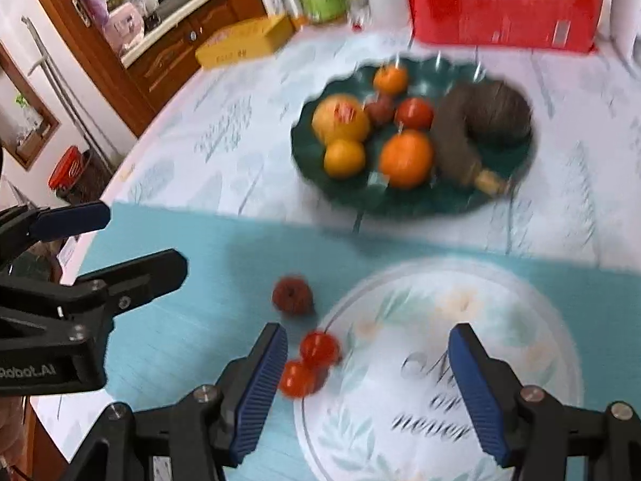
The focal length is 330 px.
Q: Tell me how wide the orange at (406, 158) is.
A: Approximately 0.04 m.
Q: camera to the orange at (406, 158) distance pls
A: It's roughly 0.25 m from the lens.
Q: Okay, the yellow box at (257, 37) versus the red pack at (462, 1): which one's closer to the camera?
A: the red pack
